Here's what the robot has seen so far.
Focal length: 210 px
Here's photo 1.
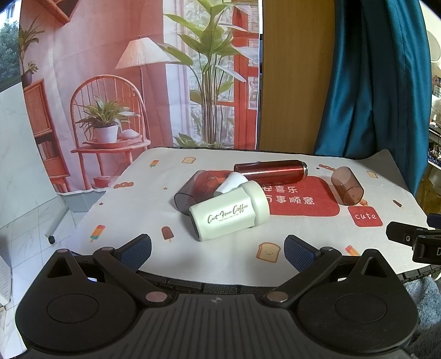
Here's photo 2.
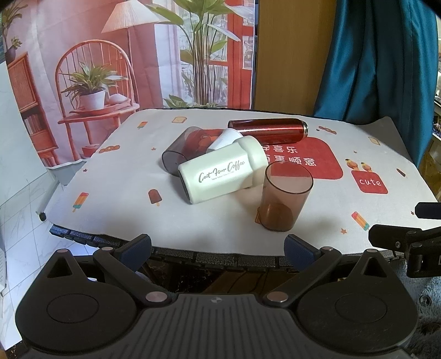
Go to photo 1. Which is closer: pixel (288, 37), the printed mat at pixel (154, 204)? the printed mat at pixel (154, 204)
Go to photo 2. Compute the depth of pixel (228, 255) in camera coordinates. 11.2 inches
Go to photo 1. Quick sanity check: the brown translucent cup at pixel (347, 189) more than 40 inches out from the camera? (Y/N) N
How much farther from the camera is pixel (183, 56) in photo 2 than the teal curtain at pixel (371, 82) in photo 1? 9.5 inches
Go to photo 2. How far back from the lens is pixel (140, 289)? 2.4 inches
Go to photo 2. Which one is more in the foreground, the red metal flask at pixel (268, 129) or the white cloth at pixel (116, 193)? the white cloth
